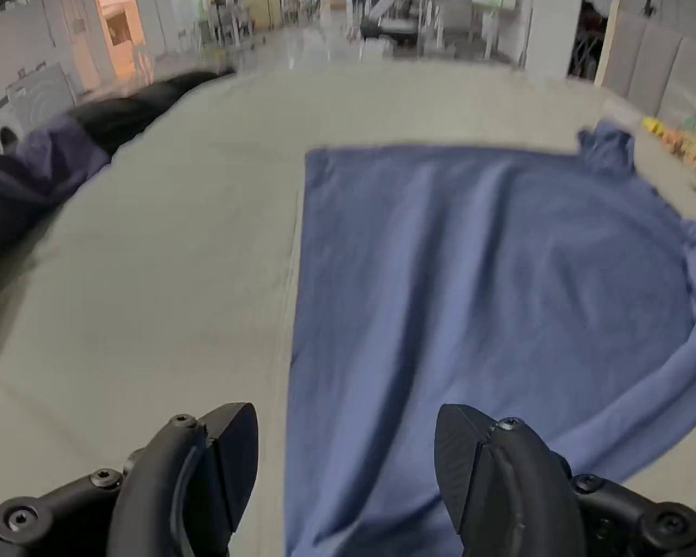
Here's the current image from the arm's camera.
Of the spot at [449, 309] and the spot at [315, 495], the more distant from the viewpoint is the spot at [449, 309].
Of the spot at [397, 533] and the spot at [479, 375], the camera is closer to the spot at [397, 533].
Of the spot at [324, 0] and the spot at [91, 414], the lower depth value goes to the spot at [91, 414].
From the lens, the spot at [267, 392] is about 20 cm away.
